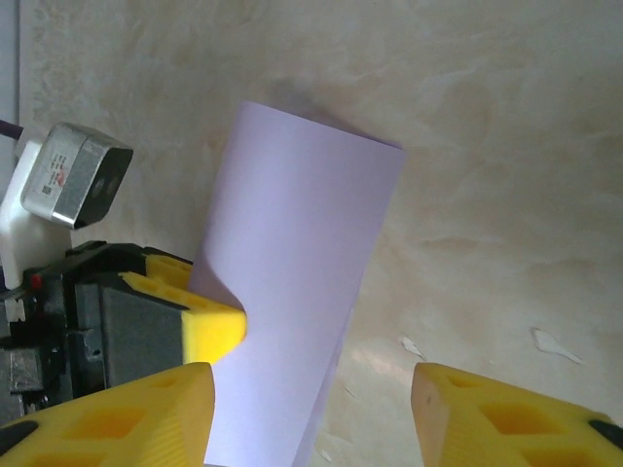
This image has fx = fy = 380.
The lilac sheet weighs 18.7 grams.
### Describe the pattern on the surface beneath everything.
It has a mottled, marble-like pattern in beige and tan.

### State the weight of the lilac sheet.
18.7 grams

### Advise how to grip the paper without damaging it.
Pinch it gently by an edge so that it doesn't crease or tear.

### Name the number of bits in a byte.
Eight bits

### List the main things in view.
A folded lilac sheet of paper, a black and yellow gripper, a silver boxy device, two yellow fingers at the bottom edge and a beige surface are in view.

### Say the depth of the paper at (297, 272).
0.190 metres

